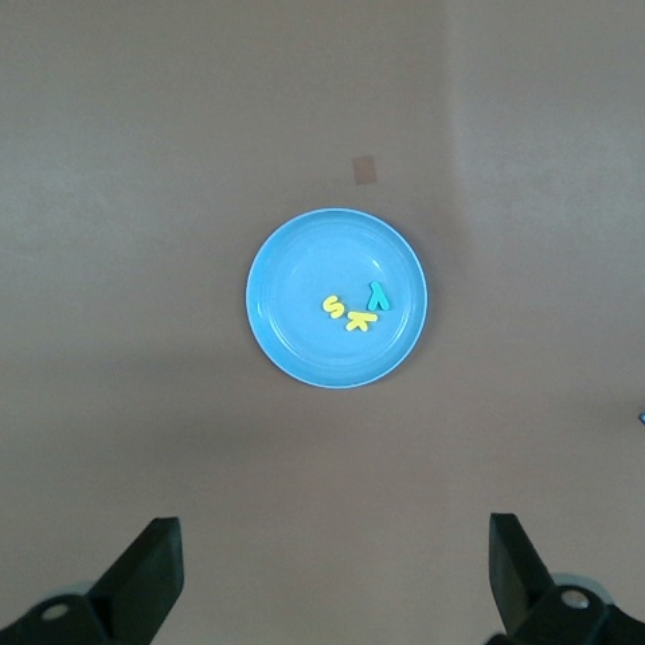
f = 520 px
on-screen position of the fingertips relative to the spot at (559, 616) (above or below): above
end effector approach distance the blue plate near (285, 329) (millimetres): 431
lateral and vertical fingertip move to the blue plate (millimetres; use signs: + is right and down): -87, -23
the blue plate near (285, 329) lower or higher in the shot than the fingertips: higher
